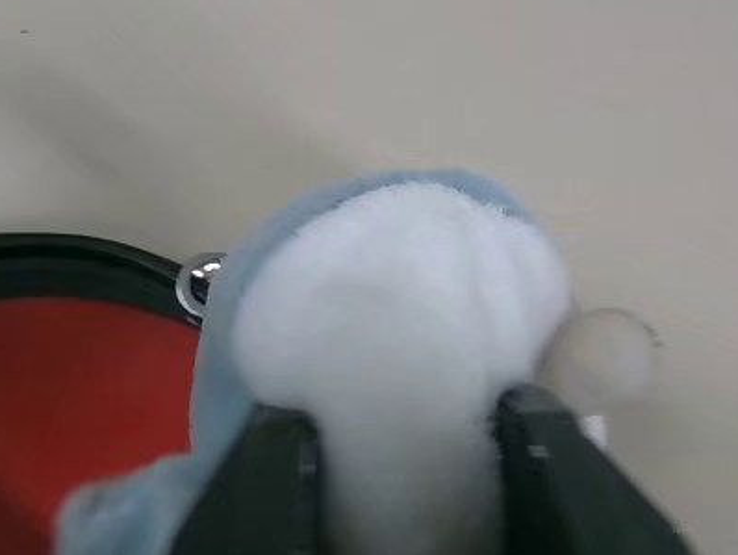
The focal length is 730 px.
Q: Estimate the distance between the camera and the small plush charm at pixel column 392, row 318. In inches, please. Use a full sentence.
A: The range from the camera to the small plush charm at pixel column 392, row 318 is 3.3 in.
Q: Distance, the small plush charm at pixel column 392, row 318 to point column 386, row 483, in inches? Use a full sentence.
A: The straight-line distance between the small plush charm at pixel column 392, row 318 and point column 386, row 483 is 0.7 in.
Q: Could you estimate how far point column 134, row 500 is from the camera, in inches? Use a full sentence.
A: The camera sees point column 134, row 500 at a depth of 3.5 in.
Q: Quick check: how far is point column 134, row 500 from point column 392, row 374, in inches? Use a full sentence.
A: The vector from point column 134, row 500 to point column 392, row 374 has a length of 1.5 in.
